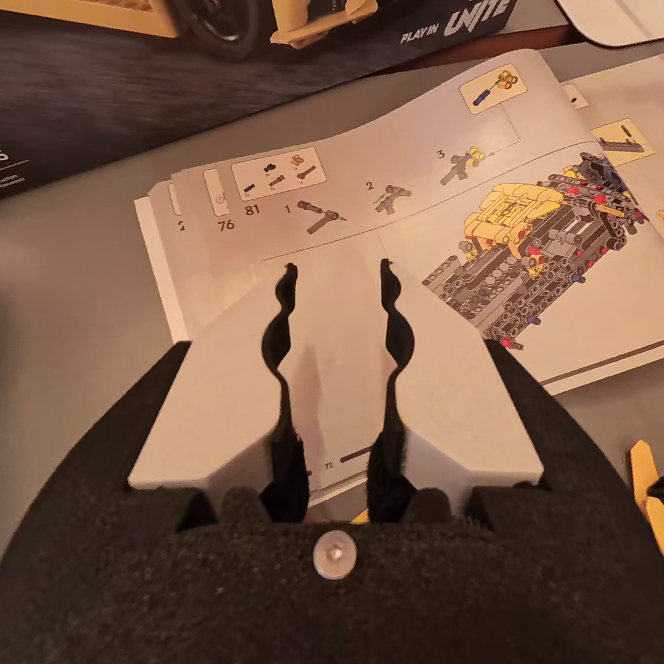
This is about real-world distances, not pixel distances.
(1) What distance is there between the spot at (x=366, y=518) and the spot at (x=26, y=446)? Tell me briefly.
Solution: Somewhere around 16.4 cm.
(2) Does the spot at (x=483, y=631) lie farther from the camera than the spot at (x=366, y=518)? (Y/N)
Solution: N
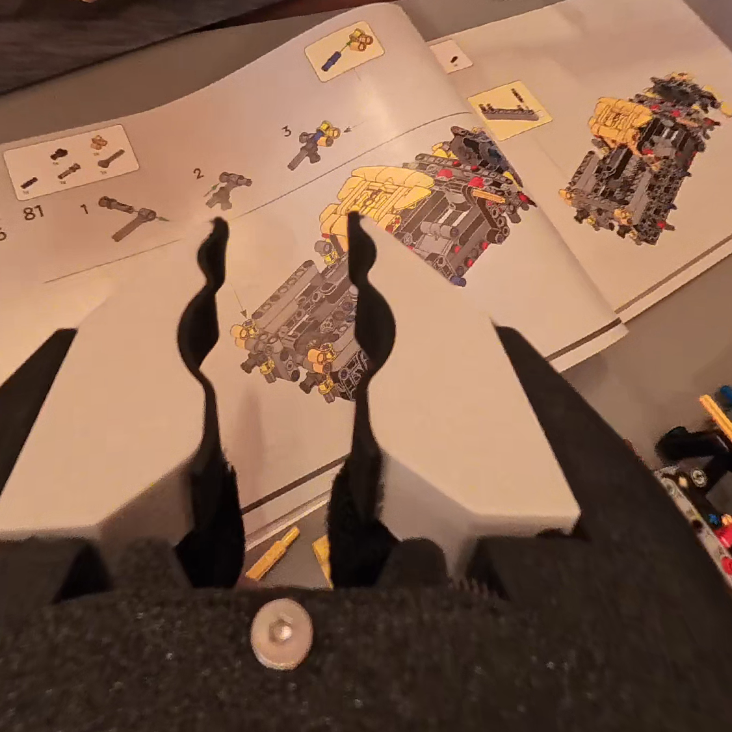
(3) What distance is there between the spot at (x=508, y=524) and the spot at (x=636, y=359)? Tell me briefly.
Solution: Somewhere around 24.3 cm.
(4) Does the spot at (x=636, y=359) lie farther from the camera than the spot at (x=413, y=111)? (Y/N)
Solution: Y
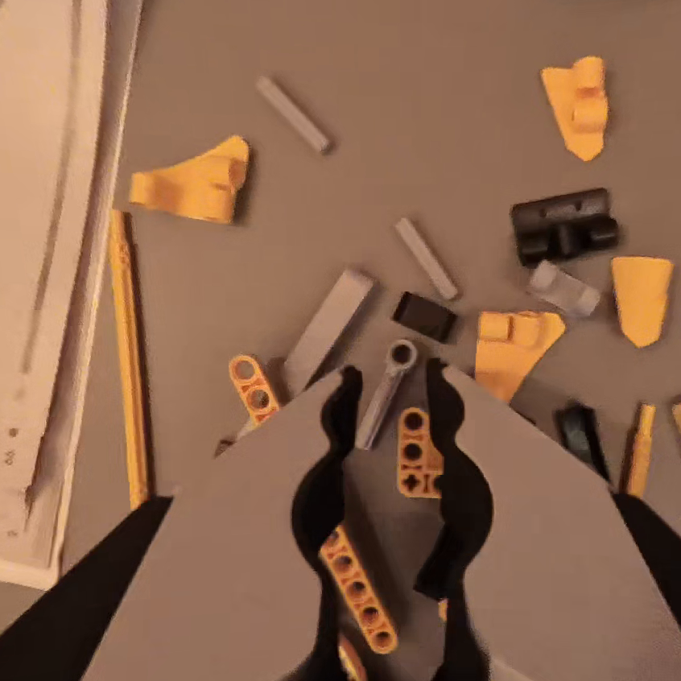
(5) What distance is there between the spot at (x=578, y=414) and the spot at (x=246, y=654)? Tell me briefly.
Solution: Somewhere around 11.7 cm.
(6) Does the spot at (x=192, y=492) lie farther from the camera than the spot at (x=457, y=232)? (Y/N)
Solution: N
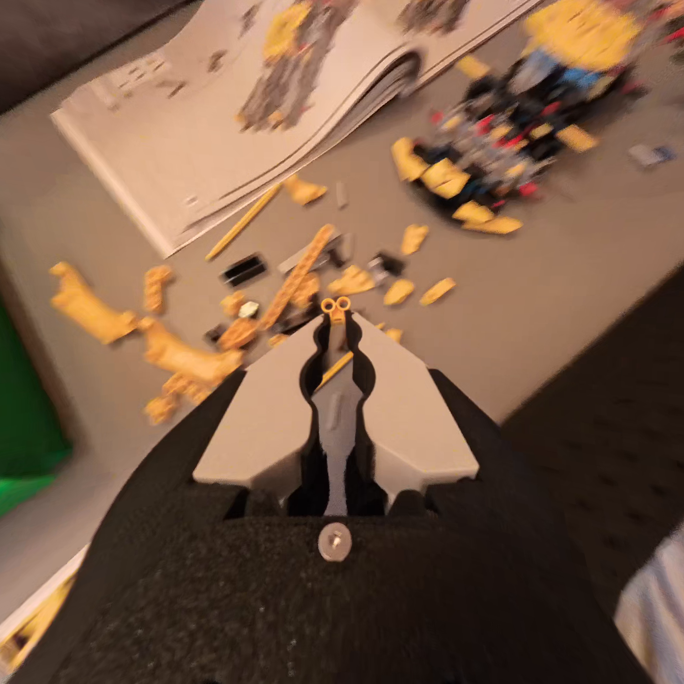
(7) What distance is there between the spot at (x=275, y=424) and the spot at (x=636, y=20)? Tell me briefly.
Solution: Somewhere around 53.4 cm.
(8) Does the spot at (x=284, y=646) lie farther from the camera than the spot at (x=636, y=20)? (Y/N)
Solution: N
